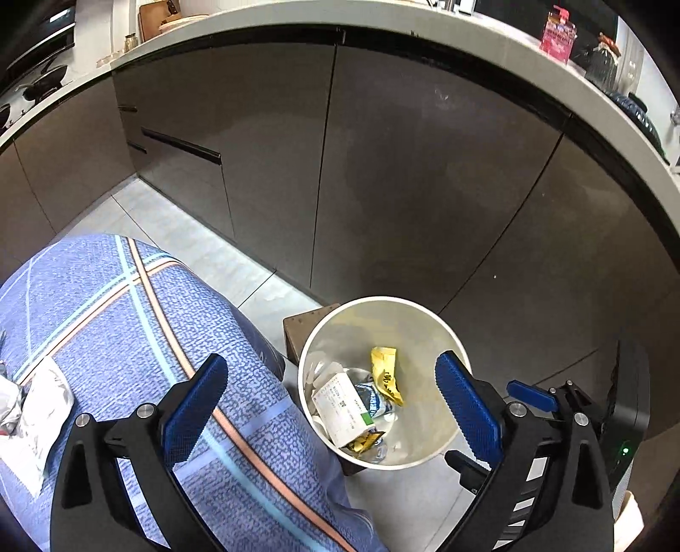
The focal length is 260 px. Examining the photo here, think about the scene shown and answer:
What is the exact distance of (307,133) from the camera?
422 millimetres

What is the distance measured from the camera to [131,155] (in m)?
1.03

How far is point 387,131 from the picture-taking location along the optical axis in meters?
0.34

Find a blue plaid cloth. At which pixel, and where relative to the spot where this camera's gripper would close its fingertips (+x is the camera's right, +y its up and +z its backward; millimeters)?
[128,323], offset (-155, 6, -19)

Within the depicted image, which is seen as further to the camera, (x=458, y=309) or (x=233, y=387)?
(x=458, y=309)

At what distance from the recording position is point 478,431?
0.07 meters

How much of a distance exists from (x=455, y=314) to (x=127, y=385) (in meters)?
0.55

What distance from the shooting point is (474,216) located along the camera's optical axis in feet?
1.15

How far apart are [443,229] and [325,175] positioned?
24.0 centimetres

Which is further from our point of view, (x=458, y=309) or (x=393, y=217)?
(x=458, y=309)

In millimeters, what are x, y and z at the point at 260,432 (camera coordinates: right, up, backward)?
(-42, -85, -128)

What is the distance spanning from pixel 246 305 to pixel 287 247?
0.25m

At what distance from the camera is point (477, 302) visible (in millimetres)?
454

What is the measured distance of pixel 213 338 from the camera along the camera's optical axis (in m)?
0.16

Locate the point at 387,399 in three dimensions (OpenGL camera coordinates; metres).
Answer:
(0.084, -0.183, -0.385)

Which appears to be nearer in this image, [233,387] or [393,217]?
[233,387]

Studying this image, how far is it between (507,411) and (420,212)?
0.39m

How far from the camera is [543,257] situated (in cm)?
30.9

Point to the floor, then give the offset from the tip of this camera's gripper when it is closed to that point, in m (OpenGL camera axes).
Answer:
(179, 229), offset (-0.670, 0.273, -0.837)
